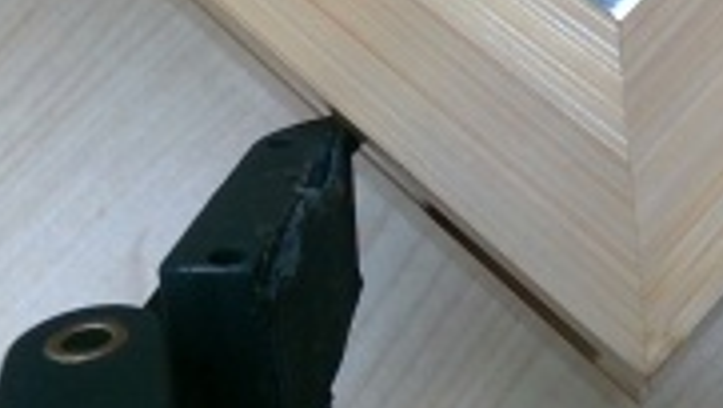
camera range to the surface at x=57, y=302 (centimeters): 20.7
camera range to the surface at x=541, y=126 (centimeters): 8.9
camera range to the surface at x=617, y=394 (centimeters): 16.9
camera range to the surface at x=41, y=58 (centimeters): 22.5
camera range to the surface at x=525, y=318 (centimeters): 17.7
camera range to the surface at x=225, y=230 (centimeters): 8.6
